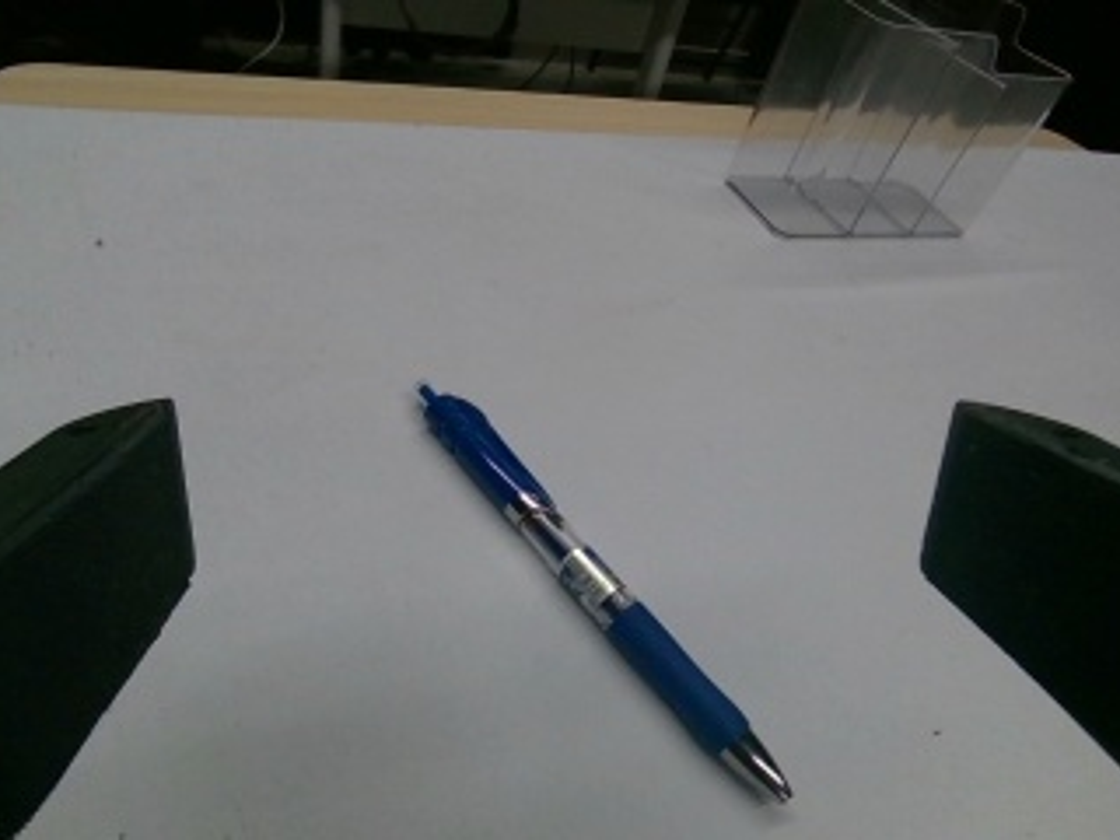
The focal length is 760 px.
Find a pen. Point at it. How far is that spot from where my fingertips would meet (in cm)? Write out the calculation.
Where the fingertips would meet: pixel (575, 433), depth: about 11.2 cm
Pen: pixel (663, 666), depth: about 18.5 cm
Ahead = object depth - fingertip depth = 18.5 - 11.2 = 7.3 cm
Right of the fingertips: about 2.8 cm
Down from the fingertips: about 5.8 cm
Distance = sqrt(ahead^2 + right^2 + down^2) = sqrt(7.3^2 + 2.8^2 + 5.8^2) = 9.7 cm
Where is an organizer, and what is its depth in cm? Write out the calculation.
Location: (908, 96)
Opposite edges: (754, 119), (1041, 119)
Size in pixels = 1041 - 754 = 287 px
Physical size: about 13.7 cm
Depth = focal length * physical size / size in pixels = 760 * 13.7 / 287 = 36.3 cm
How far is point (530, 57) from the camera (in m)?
1.89
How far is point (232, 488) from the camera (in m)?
0.21
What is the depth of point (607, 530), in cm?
22.2
